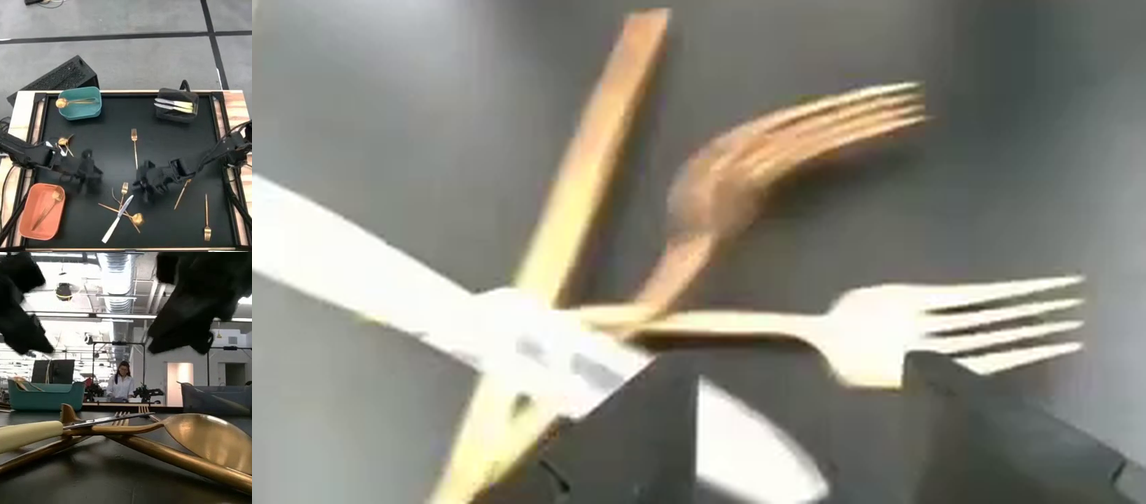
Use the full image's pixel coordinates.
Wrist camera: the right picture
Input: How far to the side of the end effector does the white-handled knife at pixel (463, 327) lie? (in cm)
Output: 8.2 to the left
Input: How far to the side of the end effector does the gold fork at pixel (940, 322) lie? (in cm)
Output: 3.9 to the right
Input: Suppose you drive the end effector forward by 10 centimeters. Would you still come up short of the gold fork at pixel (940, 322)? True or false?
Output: False.
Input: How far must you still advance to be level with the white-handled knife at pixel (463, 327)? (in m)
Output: 0.120
